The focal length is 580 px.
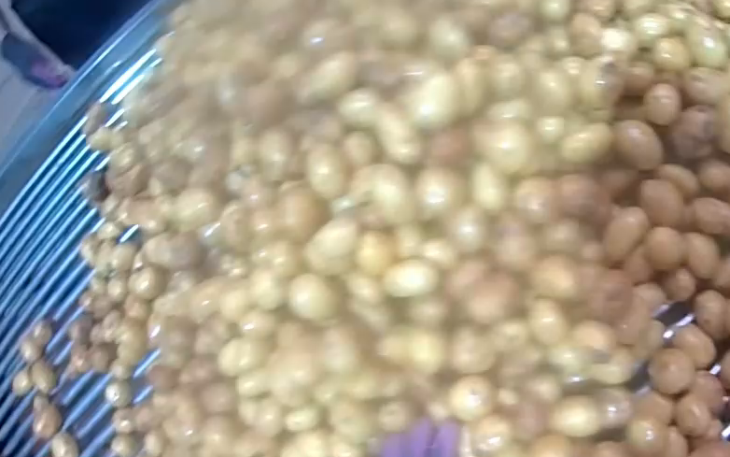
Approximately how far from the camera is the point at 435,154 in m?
0.470

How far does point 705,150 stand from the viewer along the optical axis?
0.455 m

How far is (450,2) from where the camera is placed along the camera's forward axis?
1.824ft

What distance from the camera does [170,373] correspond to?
60.7 centimetres

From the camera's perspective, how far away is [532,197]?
429mm

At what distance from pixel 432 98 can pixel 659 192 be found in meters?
0.217

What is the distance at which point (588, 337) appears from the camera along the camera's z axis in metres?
0.427

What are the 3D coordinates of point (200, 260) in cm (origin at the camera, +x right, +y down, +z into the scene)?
(-17.5, 3.0, 58.9)

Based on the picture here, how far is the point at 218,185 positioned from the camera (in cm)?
58.5

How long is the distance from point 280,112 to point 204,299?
0.207m

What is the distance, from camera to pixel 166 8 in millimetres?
771

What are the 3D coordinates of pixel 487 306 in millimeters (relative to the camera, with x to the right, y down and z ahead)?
(99, 63, 455)

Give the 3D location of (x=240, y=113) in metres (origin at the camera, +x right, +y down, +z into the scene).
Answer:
(-0.119, -0.105, 0.515)

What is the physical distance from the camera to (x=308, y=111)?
50.7 cm
